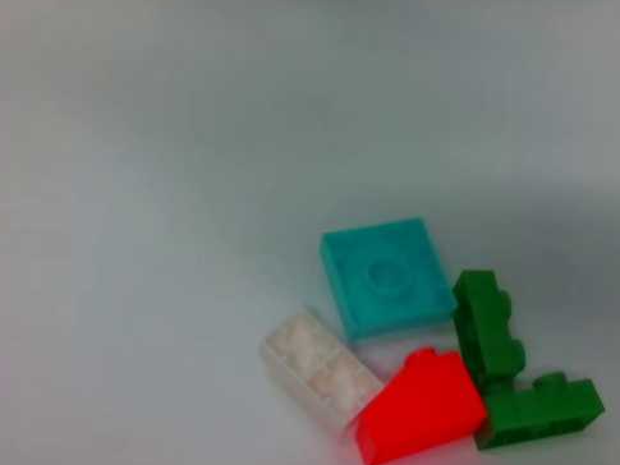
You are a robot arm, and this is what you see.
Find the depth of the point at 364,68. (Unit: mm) 281 millimetres
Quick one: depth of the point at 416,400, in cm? 19.8 centimetres
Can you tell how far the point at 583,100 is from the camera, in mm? 285 millimetres
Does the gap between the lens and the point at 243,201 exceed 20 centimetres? Yes
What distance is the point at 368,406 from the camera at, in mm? 196 millimetres
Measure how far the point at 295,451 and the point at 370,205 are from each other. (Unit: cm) 8.3 centimetres
